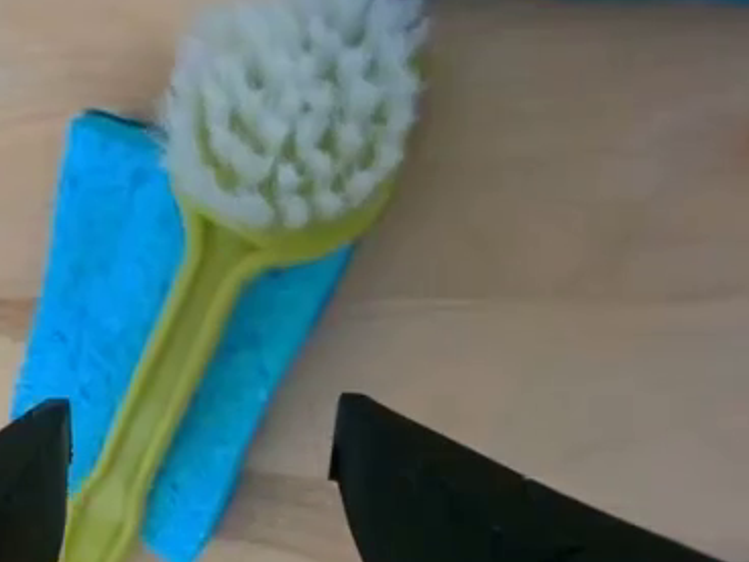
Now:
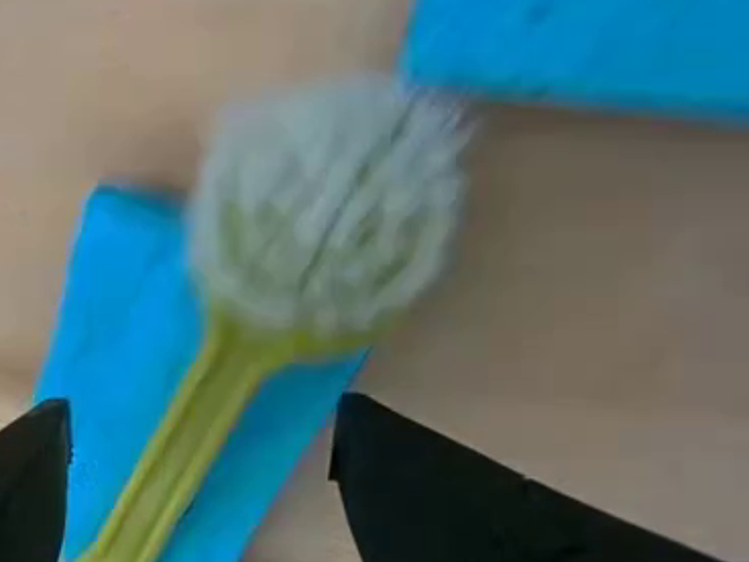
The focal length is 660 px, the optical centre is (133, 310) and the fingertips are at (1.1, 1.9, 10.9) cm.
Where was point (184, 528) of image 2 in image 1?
[179, 441]
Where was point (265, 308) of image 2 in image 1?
[240, 213]
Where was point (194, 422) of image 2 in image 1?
[182, 333]
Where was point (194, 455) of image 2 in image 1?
[183, 366]
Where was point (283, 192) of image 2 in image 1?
[250, 95]
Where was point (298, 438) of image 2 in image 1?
[285, 341]
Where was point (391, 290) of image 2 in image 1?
[364, 183]
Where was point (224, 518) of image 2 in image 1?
[217, 429]
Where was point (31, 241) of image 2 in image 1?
[20, 176]
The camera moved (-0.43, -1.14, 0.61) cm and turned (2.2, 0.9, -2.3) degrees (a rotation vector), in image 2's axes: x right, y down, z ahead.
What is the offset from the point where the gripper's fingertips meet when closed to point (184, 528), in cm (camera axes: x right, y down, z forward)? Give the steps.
Same point in image 1: (179, 441)
Lens distortion: small
Corrected for the turn = (179, 441) rotated by (-2.2, -0.9, 2.3) degrees = (163, 469)
Shift in y = 469 - 528 = -59 px
Pixels from centre = 469 - 310 = 159 px
Depth = (focal length × move down - pixels from centre × move ahead) / shift = (660 × (-1.14) - 159 × 0.61) / (-59) = (-752.4 - 96.99) / (-59) = -849.39 / (-59) = 14.4 cm
Right of the camera = (x - centre x) × depth / focal length = (184 - 133) × 14.4 / 660 = 1.1 cm
Down from the camera = (y - centre y) × depth / focal length = (528 - 310) × 14.4 / 660 = 4.8 cm
From the fingertips = (right, down, depth) - fingertips = (1.1, 4.8, 14.4) - (1.1, 1.9, 10.9) = (0.0, 2.9, 3.5) cm
Between the fingers? no
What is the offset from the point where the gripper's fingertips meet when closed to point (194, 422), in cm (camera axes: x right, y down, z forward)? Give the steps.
Same point in image 1: (182, 333)
Lens distortion: small
Corrected for the turn = (182, 333) rotated by (-2.2, -0.9, 2.3) degrees = (170, 360)
Shift in y = 360 - 422 = -62 px
Pixels from centre = 360 - 310 = 50 px
Depth = (focal length × move down - pixels from centre × move ahead) / shift = (660 × (-1.14) - 50 × 0.61) / (-62) = (-752.4 - 30.5) / (-62) = -782.9 / (-62) = 12.6 cm
Right of the camera = (x - centre x) × depth / focal length = (194 - 133) × 12.6 / 660 = 1.2 cm
Down from the camera = (y - centre y) × depth / focal length = (422 - 310) × 12.6 / 660 = 2.1 cm
From the fingertips = (right, down, depth) - fingertips = (1.2, 2.1, 12.6) - (1.1, 1.9, 10.9) = (0.1, 0.2, 1.7) cm
Between the fingers? maybe
